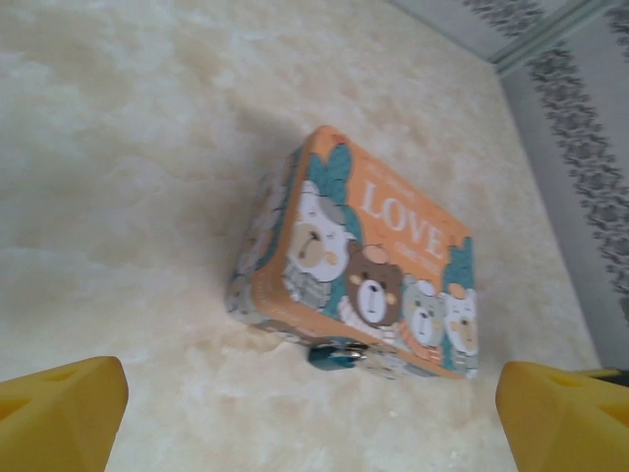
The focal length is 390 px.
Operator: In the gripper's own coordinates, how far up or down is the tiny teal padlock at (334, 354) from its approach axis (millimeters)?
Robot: down: 112 millimeters
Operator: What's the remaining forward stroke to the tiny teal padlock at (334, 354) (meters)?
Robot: about 0.131 meters
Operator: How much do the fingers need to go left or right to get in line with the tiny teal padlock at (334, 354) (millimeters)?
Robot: right: 16 millimeters
